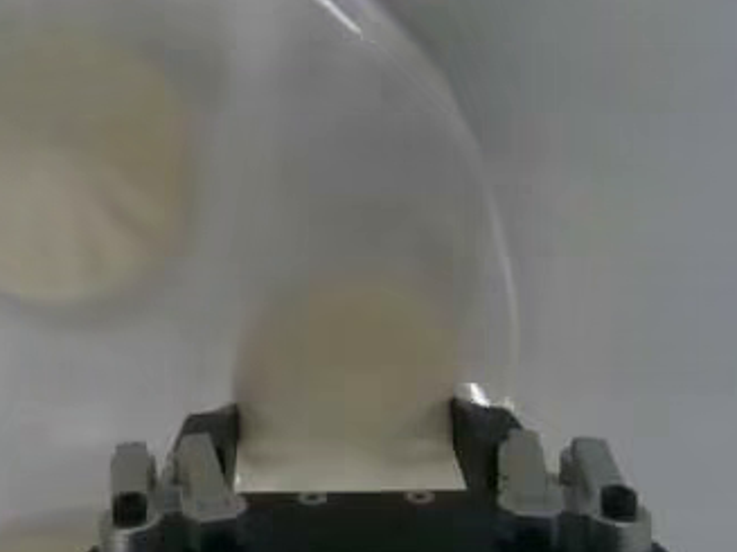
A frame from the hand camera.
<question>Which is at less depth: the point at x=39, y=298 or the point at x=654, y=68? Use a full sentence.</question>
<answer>Comparing how far the point at x=39, y=298 and the point at x=654, y=68 are from the camera, the nearer is the point at x=39, y=298.</answer>
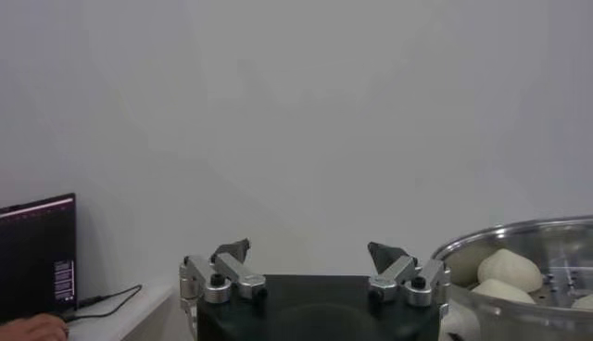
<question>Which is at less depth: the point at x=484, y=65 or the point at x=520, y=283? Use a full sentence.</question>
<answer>Comparing how far the point at x=484, y=65 and the point at x=520, y=283 are from the camera, the nearer is the point at x=520, y=283.</answer>
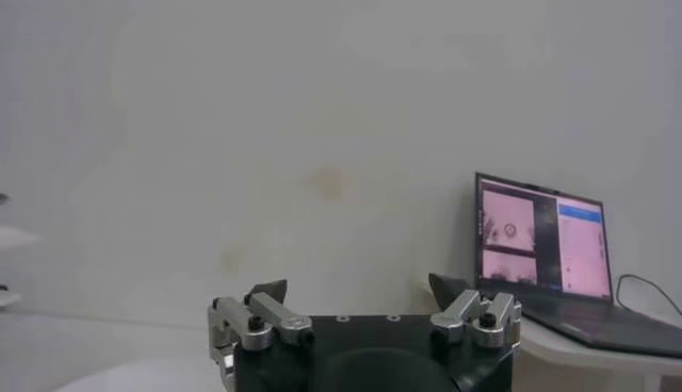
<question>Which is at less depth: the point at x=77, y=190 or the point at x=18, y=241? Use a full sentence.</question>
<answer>Comparing how far the point at x=77, y=190 and the point at x=18, y=241 are from the camera, the nearer is the point at x=18, y=241.</answer>
